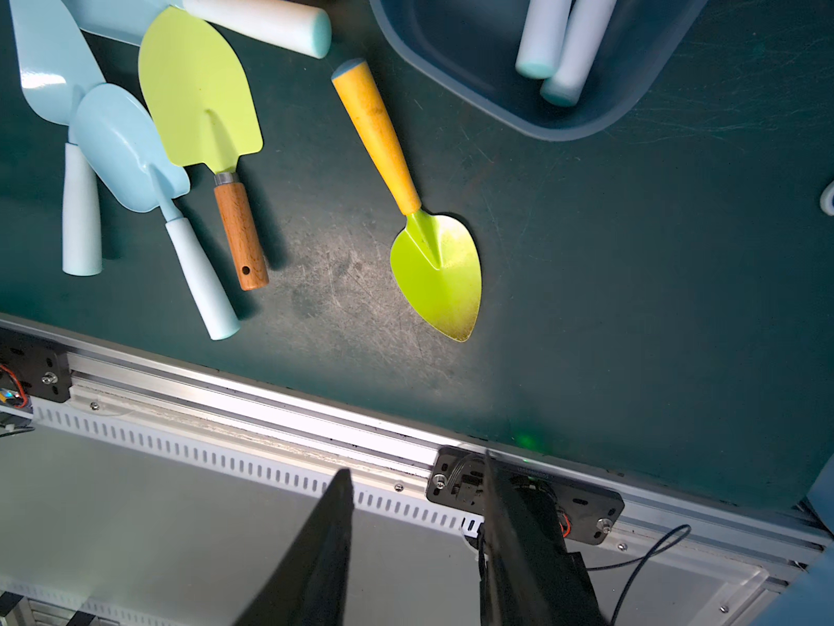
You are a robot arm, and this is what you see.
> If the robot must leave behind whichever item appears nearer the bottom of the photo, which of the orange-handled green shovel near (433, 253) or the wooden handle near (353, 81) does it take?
The wooden handle
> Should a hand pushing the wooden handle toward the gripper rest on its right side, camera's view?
No
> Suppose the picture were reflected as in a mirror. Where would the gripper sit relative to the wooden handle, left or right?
Left
